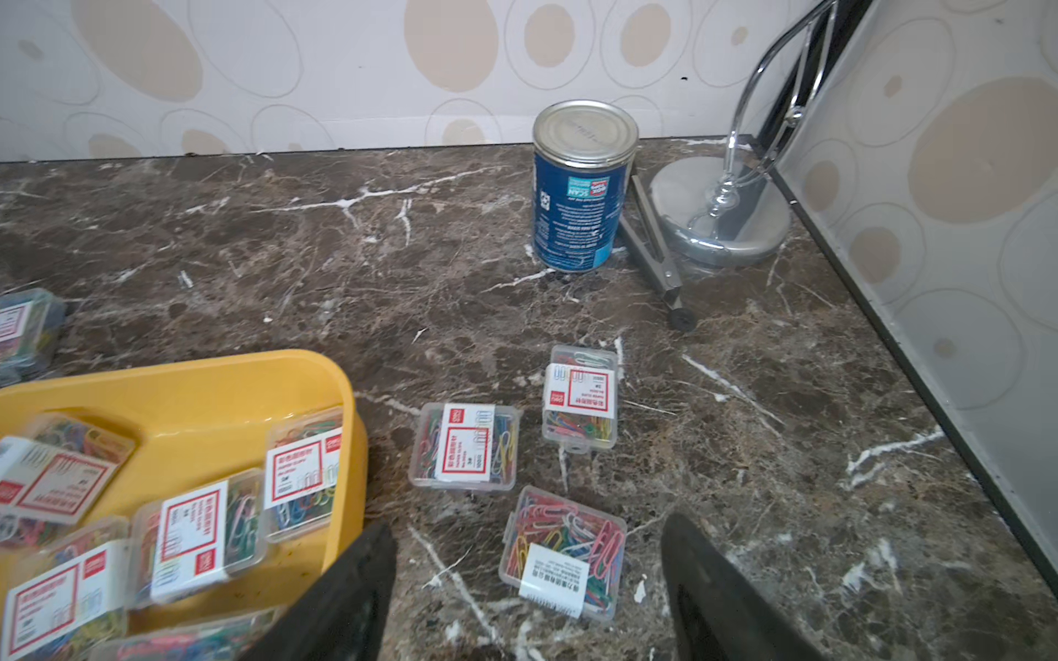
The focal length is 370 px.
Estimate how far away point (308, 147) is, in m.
0.496
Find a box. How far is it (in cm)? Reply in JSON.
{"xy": [566, 547], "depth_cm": 21.8}
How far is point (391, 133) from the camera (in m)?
0.493
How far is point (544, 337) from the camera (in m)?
0.322
